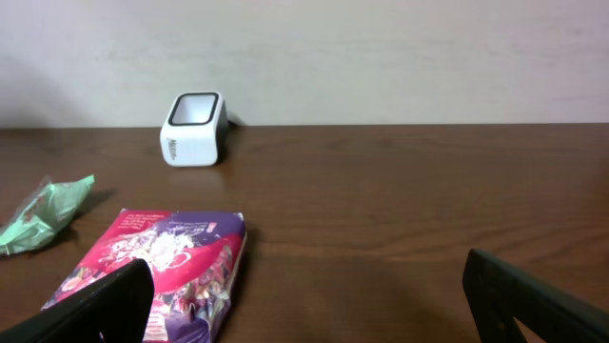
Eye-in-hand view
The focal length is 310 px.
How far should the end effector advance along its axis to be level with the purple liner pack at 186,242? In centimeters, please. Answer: 13.8 cm.
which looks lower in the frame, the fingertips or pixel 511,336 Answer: Pixel 511,336.
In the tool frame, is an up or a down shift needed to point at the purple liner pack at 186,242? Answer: Down.
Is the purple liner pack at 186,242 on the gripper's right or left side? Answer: Left.
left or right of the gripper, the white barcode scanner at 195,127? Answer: Left.
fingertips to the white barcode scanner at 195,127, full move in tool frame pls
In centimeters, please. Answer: 16.5 cm to the left, 6.4 cm down, 38.2 cm forward.
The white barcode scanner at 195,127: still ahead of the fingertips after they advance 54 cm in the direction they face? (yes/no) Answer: No.
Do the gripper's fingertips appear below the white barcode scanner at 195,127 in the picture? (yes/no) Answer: Yes.
